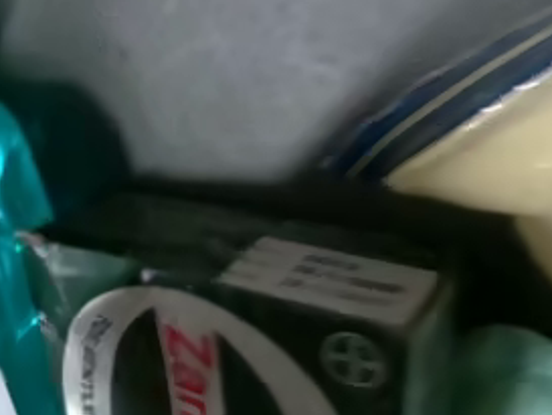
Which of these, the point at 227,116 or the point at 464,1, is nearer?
the point at 464,1

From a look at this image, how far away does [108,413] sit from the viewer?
107 mm

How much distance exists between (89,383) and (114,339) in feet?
0.040

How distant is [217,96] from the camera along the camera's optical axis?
0.353 feet

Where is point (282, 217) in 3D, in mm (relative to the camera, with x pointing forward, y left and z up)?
(111, -1, -2)

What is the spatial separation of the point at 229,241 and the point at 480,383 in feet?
0.140

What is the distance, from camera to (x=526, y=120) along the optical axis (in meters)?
0.088

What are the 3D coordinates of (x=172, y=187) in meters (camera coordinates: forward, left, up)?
(0.117, 0.019, 0.004)

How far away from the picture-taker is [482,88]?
0.295ft

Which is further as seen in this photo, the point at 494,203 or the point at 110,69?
the point at 110,69

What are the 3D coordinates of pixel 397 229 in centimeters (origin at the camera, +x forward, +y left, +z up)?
(10.2, -1.9, -0.4)

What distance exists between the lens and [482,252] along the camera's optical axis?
9.8cm

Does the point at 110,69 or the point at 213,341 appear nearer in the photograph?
the point at 213,341

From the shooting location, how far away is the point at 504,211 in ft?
0.308

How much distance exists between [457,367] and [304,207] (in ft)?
0.113

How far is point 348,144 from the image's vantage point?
0.101m

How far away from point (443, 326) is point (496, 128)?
0.028 metres

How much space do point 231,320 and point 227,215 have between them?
24 mm

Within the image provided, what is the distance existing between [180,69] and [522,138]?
5.4 cm

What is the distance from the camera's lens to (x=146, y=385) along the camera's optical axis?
0.331ft

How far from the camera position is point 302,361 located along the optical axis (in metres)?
0.087
